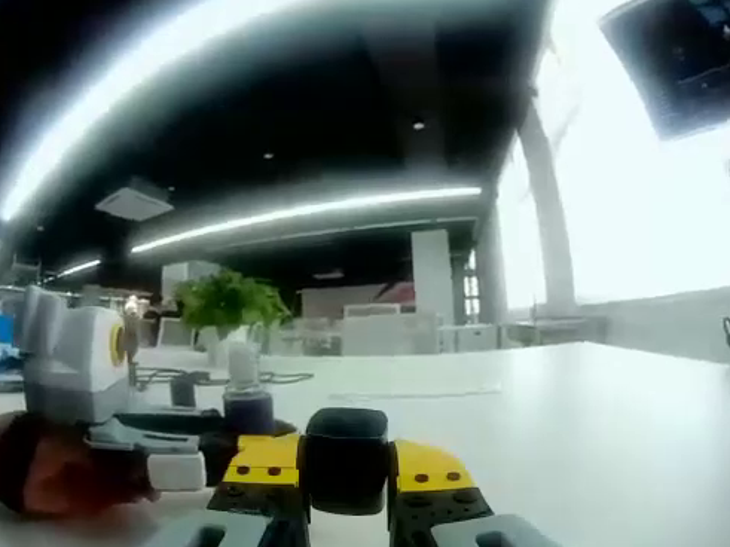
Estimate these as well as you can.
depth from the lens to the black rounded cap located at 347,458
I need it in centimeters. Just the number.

8.9

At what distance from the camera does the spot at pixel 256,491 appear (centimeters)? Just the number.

6.4

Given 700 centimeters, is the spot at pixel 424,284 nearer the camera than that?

yes

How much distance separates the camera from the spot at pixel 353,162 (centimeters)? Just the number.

334.7

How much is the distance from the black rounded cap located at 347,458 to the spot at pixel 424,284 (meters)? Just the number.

4.910

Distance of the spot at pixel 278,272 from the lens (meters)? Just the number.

5.116

